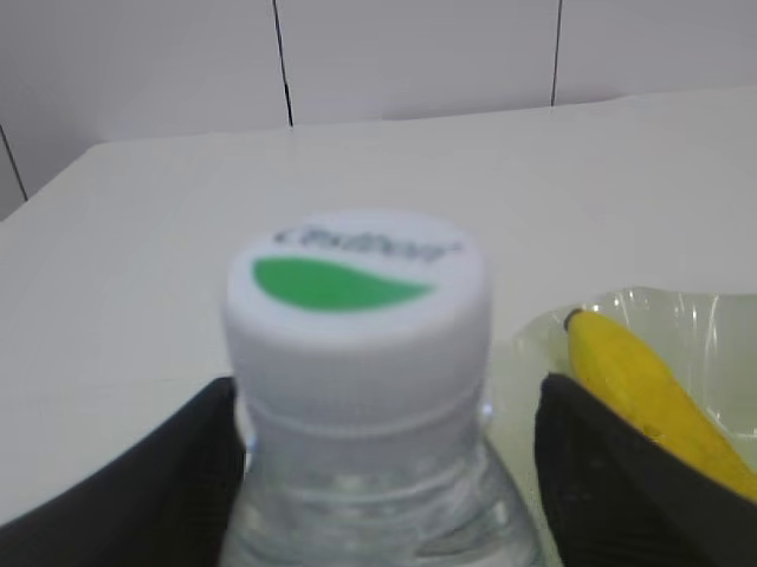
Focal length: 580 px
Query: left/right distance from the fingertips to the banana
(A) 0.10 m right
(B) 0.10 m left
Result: A
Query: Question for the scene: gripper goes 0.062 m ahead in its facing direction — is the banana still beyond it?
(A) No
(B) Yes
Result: B
